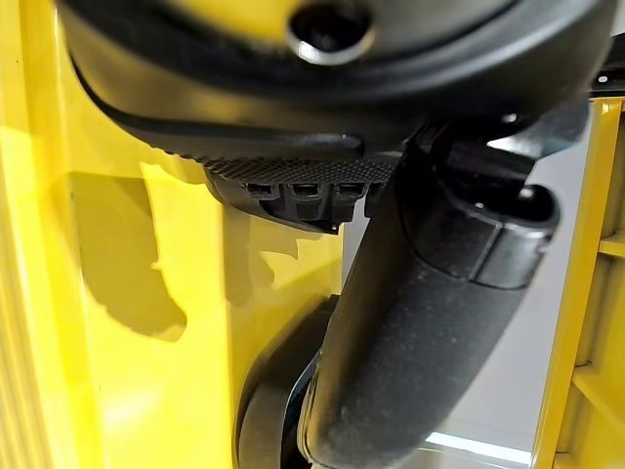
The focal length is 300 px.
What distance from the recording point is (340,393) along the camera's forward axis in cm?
7.2

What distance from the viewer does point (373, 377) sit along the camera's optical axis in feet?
0.219

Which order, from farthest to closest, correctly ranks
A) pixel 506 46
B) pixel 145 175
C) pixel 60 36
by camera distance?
pixel 145 175 → pixel 60 36 → pixel 506 46

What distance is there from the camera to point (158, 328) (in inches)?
6.11

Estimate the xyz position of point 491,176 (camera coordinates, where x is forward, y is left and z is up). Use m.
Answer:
(0.055, -0.031, 0.014)

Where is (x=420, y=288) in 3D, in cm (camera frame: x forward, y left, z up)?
(5.8, -1.9, -0.8)

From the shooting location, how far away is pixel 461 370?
2.45 inches

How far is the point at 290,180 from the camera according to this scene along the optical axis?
0.279ft

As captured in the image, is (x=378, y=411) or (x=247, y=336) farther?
(x=247, y=336)

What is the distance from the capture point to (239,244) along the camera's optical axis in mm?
218

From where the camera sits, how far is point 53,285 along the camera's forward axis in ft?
0.379

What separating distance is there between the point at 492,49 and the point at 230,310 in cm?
21.4

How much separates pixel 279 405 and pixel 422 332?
20.0cm

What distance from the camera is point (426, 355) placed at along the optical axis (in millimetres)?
62

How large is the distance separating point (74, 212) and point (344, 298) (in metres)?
0.118

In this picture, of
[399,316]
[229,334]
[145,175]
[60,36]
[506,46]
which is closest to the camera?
[506,46]

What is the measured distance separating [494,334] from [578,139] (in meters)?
0.041

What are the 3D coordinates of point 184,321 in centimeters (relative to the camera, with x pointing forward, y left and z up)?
(17.3, 8.2, -4.1)

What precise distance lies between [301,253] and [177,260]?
170 mm

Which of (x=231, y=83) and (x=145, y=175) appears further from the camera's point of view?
(x=145, y=175)

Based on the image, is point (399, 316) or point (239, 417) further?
point (239, 417)

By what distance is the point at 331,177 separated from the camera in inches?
3.13

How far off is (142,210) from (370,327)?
0.432 feet
